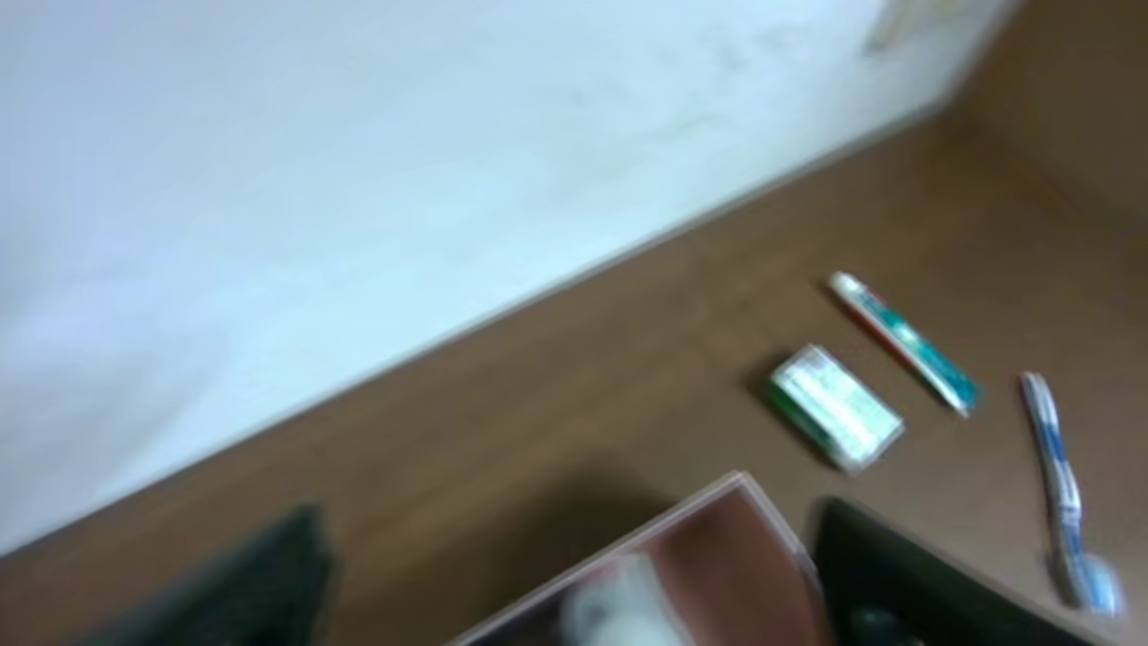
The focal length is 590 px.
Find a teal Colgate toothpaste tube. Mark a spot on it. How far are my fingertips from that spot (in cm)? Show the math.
Where the fingertips would meet: pixel (569, 530), depth ≈ 9.5 cm
Teal Colgate toothpaste tube: pixel (887, 323), depth ≈ 50.5 cm
Ahead = object depth − fingertip depth = 50.5 − 9.5 = 41.0 cm
Right of the fingertips ≈ 27.2 cm
Down from the fingertips ≈ -3.4 cm
Straight-line distance = √(ahead² + right² + down²) = √(41.0² + 27.2² + (-3.4)²) = 49.3 cm
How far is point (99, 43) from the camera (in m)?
0.215
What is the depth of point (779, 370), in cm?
49.5
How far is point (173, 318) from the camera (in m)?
0.329
